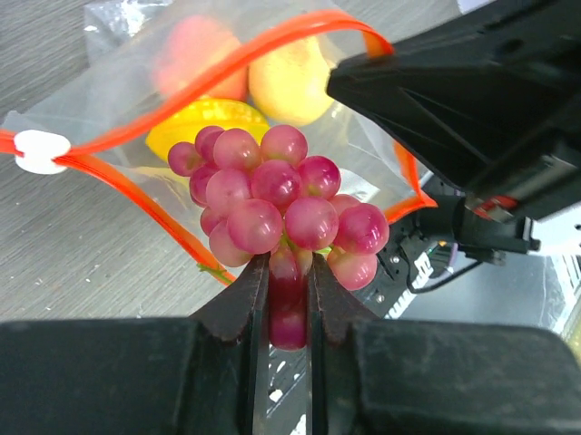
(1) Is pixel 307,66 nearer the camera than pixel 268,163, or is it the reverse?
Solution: Pixel 268,163
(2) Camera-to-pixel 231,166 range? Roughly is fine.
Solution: 0.13 metres
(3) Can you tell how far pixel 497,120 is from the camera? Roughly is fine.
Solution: 0.13 metres
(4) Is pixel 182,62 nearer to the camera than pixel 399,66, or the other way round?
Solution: Pixel 399,66
